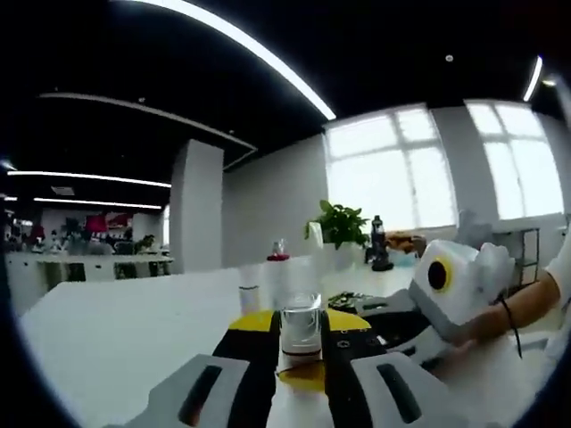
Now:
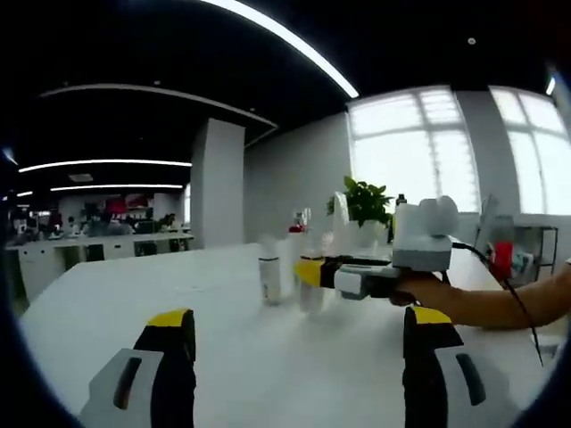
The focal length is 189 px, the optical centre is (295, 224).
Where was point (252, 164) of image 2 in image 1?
[231, 186]
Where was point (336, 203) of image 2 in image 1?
[311, 233]
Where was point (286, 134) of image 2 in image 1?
[265, 156]
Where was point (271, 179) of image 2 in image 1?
[249, 202]
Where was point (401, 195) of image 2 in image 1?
[376, 216]
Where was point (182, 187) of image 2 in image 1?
[161, 208]
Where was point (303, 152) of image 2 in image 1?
[281, 175]
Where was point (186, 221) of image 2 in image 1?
[165, 243]
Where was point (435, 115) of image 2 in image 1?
[411, 133]
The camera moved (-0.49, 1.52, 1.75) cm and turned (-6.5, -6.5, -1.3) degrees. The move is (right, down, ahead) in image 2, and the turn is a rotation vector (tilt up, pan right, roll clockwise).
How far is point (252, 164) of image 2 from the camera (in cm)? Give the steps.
Match in image 1: (231, 186)
Lens distortion: small
With the camera's turn undone = (231, 186) rotated by (6.5, 6.5, 1.3) degrees = (254, 163)
Shift in x = 254 - 252 = 2 px, too small to triangulate
Estimated depth ≈ 372.3 cm
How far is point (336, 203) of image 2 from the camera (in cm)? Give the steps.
Match in image 1: (311, 233)
Lens distortion: small
With the camera's turn undone = (311, 233) rotated by (6.5, 6.5, 1.3) degrees = (333, 212)
Shift in y = 212 - 203 = 9 px, too small to triangulate
Estimated depth ≈ 32.4 cm
